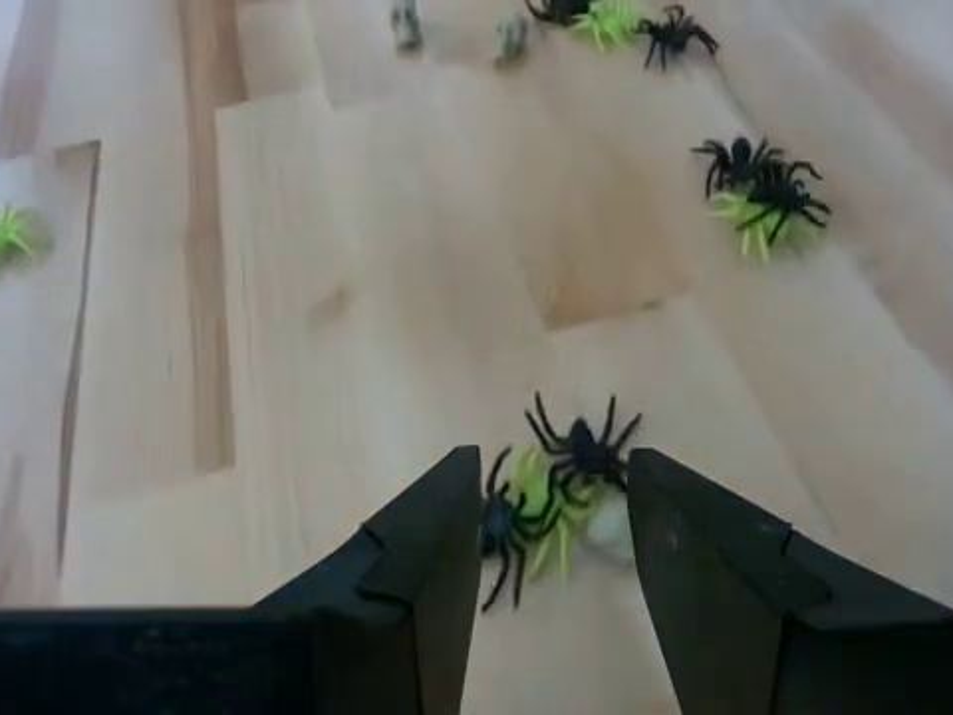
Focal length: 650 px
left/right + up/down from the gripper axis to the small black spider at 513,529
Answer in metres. left 0.007 m, down 0.030 m
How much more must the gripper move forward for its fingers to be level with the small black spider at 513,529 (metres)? approximately 0.028 m
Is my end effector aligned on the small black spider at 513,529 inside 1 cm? nope
